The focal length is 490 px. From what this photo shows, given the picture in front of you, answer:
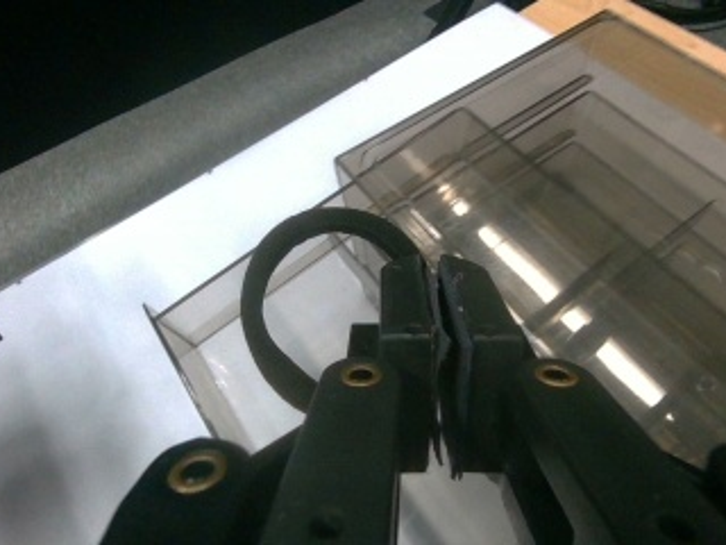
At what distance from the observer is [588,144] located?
0.24 m

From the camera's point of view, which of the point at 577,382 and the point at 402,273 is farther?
the point at 402,273

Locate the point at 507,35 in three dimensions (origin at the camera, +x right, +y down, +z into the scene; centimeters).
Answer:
(10.6, -17.4, 35.6)

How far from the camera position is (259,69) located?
1327 millimetres

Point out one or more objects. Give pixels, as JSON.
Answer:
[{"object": "black ring", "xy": [280, 294]}, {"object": "pulled-out drawer", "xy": [241, 362]}]

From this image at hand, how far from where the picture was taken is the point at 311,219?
0.14 metres

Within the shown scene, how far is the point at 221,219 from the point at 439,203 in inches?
6.81

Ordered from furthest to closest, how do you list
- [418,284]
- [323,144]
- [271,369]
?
[323,144] → [271,369] → [418,284]

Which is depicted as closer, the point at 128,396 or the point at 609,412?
the point at 609,412

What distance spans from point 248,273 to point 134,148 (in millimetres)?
1264

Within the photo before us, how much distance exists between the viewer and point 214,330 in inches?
7.25

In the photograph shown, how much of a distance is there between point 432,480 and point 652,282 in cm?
12.5

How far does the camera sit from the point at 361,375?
0.07 m

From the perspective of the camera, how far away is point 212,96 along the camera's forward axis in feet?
4.27

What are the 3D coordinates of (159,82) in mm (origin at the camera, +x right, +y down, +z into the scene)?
(-518, -485, 1275)

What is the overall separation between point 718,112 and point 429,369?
17.6cm

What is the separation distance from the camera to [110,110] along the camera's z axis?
4.071ft

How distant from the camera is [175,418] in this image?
244 millimetres
